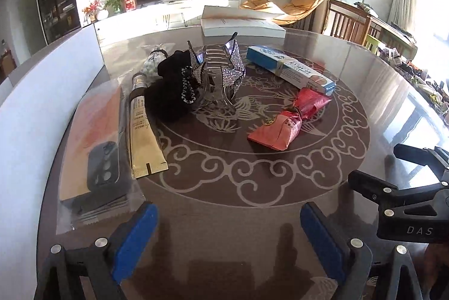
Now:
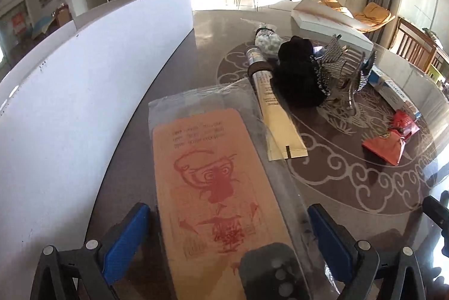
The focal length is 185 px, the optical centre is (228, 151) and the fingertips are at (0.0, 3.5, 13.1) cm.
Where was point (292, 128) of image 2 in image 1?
[154, 145]
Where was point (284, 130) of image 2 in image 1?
[147, 149]
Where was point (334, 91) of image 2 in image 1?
[208, 94]
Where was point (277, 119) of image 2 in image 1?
[140, 140]
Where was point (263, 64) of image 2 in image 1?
[138, 91]
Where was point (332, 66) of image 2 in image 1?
[197, 73]
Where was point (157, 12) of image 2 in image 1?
[60, 66]
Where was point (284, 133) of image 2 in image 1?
[146, 152]
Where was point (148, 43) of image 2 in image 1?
[55, 97]
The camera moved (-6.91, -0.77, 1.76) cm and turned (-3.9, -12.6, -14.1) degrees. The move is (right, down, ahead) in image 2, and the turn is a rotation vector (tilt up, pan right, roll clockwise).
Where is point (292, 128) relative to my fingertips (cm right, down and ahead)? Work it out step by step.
Match in image 1: (154, 145)
Lens distortion: small
Corrected for the turn = (154, 145) rotated by (3.9, 12.6, 14.1) degrees = (202, 121)
Disparity in x = 202 − 292 = -90 px
Pixels from centre = 202 − 228 = -26 px
Depth = (focal length × move right − pixels from centre × move ahead) ÷ disparity = (185 × (-6.91) − (-26) × 1.76) ÷ (-90) = (-1278.35 − (-45.76)) ÷ (-90) = -1232.59 ÷ (-90) = 13.7 cm
Right of the camera ≈ 5.0 cm
Down from the camera ≈ -1.8 cm
Offset = (right, down, depth) − fingertips = (5.0, -1.8, 13.7) − (0.0, 3.5, 13.1) = (5.0, -5.3, 0.6) cm
Would closing now pinch that exact spot? no
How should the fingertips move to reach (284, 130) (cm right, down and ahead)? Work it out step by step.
Match in image 1: (147, 149)
Lens distortion: too large to triangulate
Depth by eye ≈ 14.0 cm
Right of the camera ≈ 4.4 cm
Down from the camera ≈ -1.7 cm
Offset = (right, down, depth) − fingertips = (4.4, -1.7, 14.0) − (0.0, 3.5, 13.1) = (4.4, -5.2, 0.9) cm
Would closing now pinch that exact spot? no
